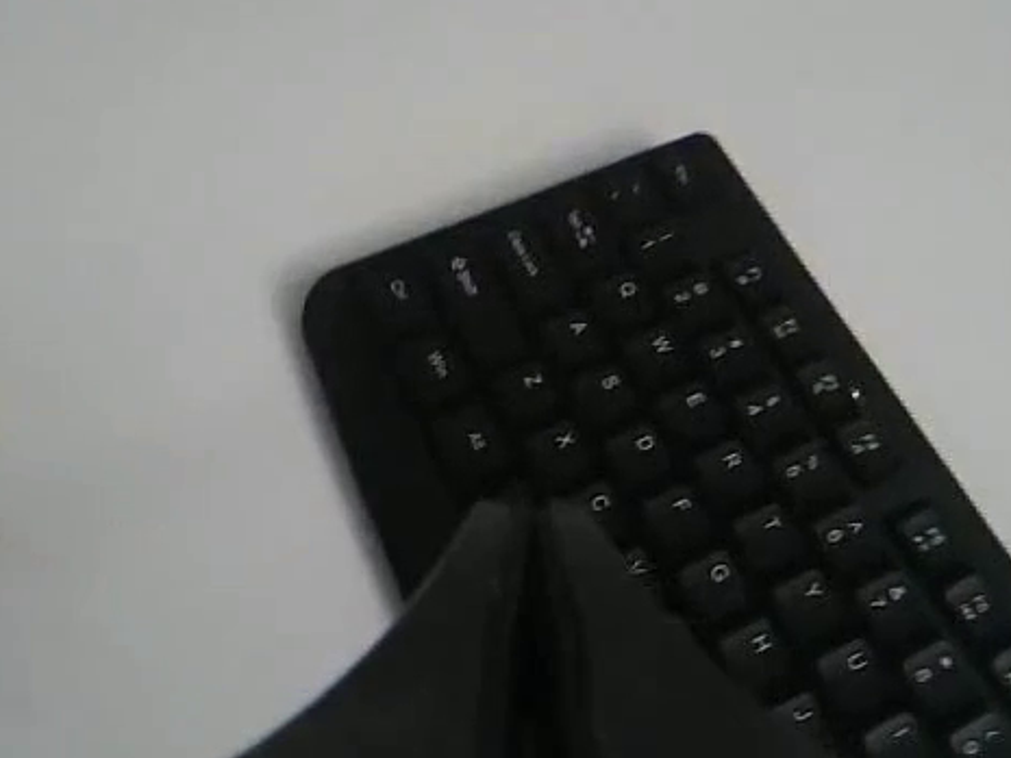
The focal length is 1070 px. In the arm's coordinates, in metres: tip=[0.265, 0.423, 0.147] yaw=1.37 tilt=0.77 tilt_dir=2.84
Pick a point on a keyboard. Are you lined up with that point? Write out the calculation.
Keyboard: at (616, 346)
Going straight down, the gripper lands at: (444, 726)
Gap right in the picture ≈ 0.043 m
Gap up in the picture ≈ 0.099 m
Picture right, in the arm's axes = (cos(yaw), sin(yaw)) = (cos(1.37), sin(1.37)) = (0.199, 0.980)
Picture up, in the arm's axes = (-sin(yaw), cos(yaw)) = (-0.980, 0.199)
Move = gap right · picture right + gap up · picture up = 0.043 · (0.199, 0.980) + 0.099 · (-0.980, 0.199) = (-0.088, 0.062) m
Target = tip + move = (0.265, 0.423) + (-0.088, 0.062) = (0.177, 0.485) m
Length of the move = √((-0.088)² + 0.062²) = 0.108 m
Lined up (within 0.02 m)? 0.108 ≥ 0.02, so no
